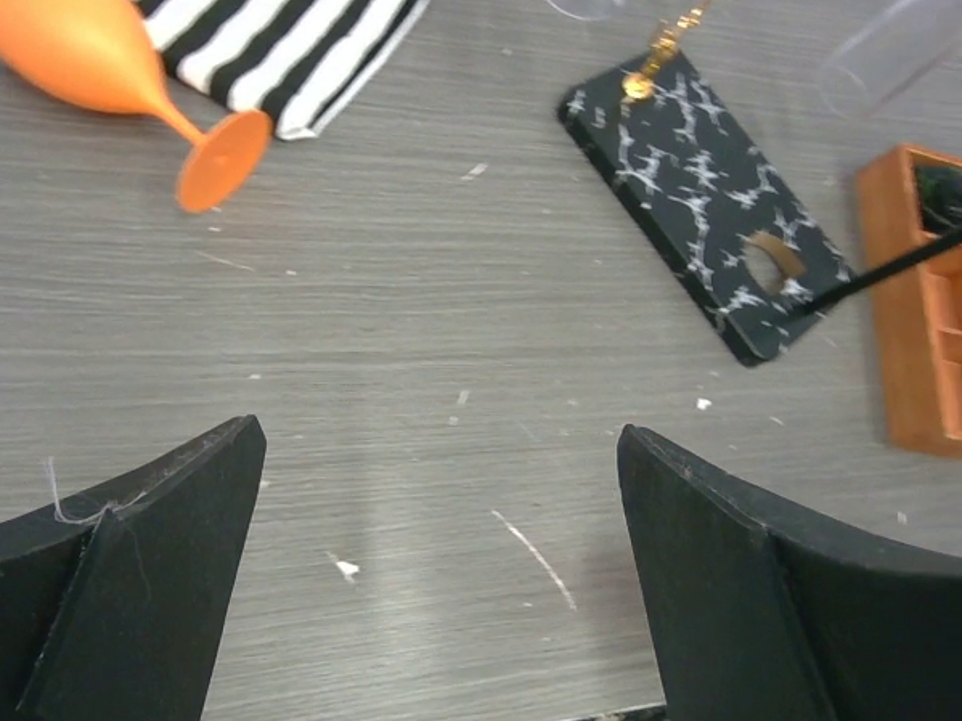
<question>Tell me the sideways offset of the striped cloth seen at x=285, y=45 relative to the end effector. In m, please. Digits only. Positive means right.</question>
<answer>-0.116</answer>
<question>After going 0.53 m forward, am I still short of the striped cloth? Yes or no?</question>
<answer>No.</answer>
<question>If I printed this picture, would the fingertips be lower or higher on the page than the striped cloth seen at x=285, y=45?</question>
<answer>Lower.</answer>
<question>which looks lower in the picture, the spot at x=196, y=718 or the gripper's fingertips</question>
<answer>The spot at x=196, y=718.</answer>
